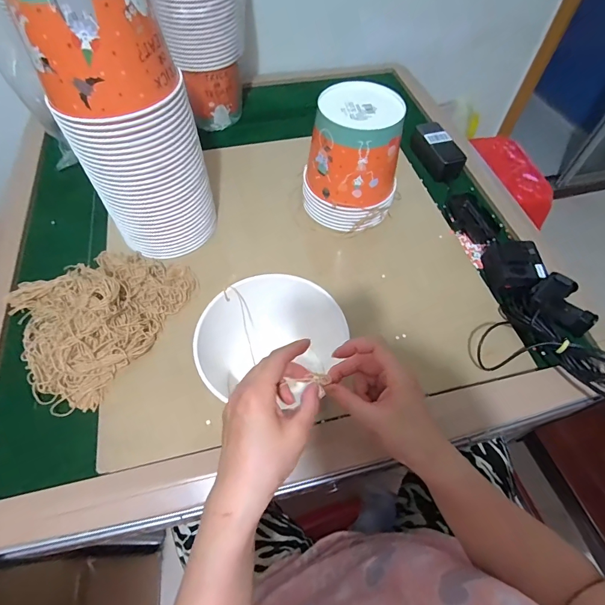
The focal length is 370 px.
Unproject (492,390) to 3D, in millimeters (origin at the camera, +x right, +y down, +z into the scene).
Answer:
(263, 122, 511)

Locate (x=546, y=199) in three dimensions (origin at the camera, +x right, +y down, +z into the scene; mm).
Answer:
(641, -269, 971)

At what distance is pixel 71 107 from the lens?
0.411m

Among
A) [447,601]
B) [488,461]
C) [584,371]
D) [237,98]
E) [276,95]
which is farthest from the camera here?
[276,95]

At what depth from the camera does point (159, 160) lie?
0.499 metres

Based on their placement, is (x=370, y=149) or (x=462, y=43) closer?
(x=370, y=149)

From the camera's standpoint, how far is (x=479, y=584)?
1.027 ft

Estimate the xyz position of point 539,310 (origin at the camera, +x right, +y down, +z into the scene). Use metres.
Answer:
(0.336, 0.012, 0.526)

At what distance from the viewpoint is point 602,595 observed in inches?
11.52

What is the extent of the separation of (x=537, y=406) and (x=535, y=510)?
62.2cm

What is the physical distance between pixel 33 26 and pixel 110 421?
43.4 centimetres

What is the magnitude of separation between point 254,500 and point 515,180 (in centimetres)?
107.0

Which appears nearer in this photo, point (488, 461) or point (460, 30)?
point (488, 461)

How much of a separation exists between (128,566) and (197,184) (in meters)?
0.712

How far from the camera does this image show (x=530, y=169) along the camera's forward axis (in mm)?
999

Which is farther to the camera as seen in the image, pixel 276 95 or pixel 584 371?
pixel 276 95

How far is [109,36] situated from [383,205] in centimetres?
43.5

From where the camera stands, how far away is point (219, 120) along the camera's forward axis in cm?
80.8

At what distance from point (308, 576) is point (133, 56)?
0.645 metres

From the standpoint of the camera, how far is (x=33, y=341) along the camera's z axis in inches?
20.37

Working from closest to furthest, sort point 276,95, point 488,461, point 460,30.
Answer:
point 488,461, point 276,95, point 460,30

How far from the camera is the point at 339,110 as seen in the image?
0.554 m

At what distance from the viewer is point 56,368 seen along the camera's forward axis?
0.479 metres
